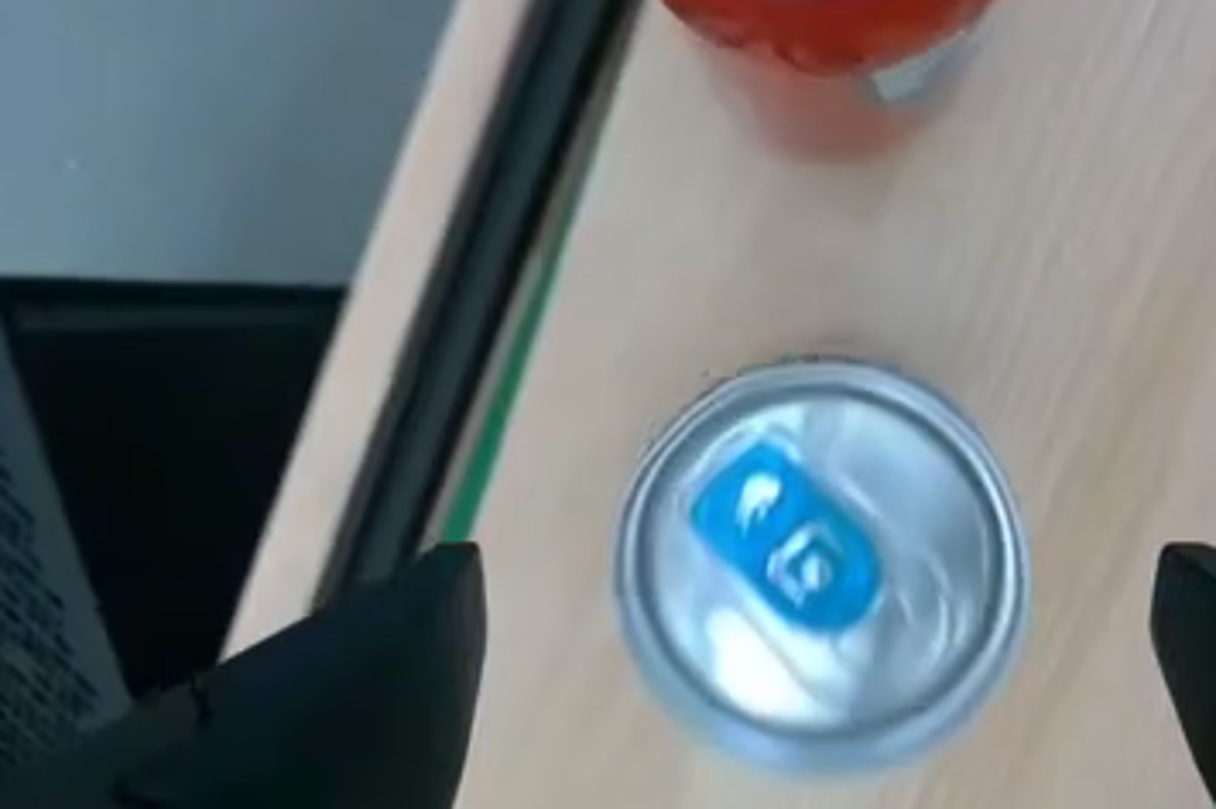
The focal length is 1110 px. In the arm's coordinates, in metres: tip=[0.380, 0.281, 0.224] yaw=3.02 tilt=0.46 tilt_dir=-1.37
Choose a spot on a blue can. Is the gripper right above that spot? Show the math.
Blue can: at (820, 563)
Going straight down, the gripper lands at: (844, 569)
Error right in the image ≈ -0.003 m
Error up in the image ≈ 0.001 m
Image right, in the arm's axes = (cos(yaw), sin(yaw)) = (cos(3.02), sin(3.02)) = (-0.993, 0.121)
Image up, in the arm's axes = (-sin(yaw), cos(yaw)) = (-0.121, -0.993)
Move = error right × image right + error up × image up = -0.003 × (-0.993, 0.121) + 0.001 × (-0.121, -0.993) = (0.003, -0.001) m
New position = tip + move = (0.380, 0.281) + (0.003, -0.001) = (0.383, 0.280) m
Length of the move = √(0.003² + (-0.001)²) = 0.003 m
Lined up (within 0.02 m)? 0.003 < 0.02, so yes
